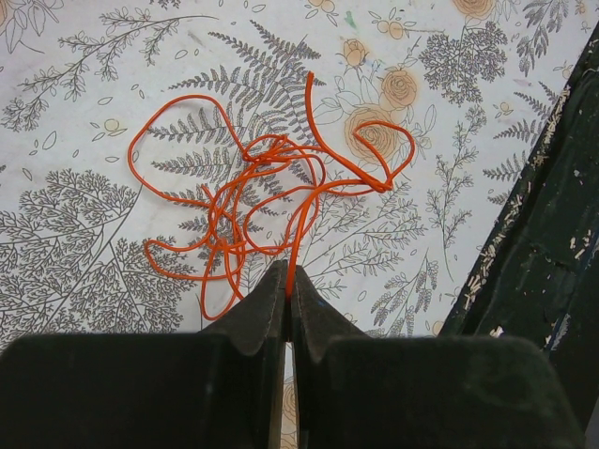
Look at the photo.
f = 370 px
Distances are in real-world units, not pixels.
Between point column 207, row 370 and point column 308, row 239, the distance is 7.8 inches.
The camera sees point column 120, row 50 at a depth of 8.2 inches.
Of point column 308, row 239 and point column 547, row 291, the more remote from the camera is point column 547, row 291.
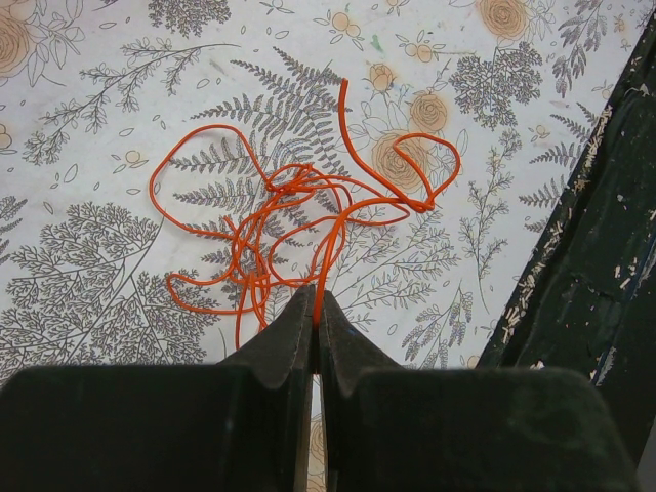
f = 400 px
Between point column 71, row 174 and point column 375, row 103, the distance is 7.2 inches.
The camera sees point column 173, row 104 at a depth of 9.0 inches.
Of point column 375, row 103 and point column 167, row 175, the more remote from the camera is point column 375, row 103.
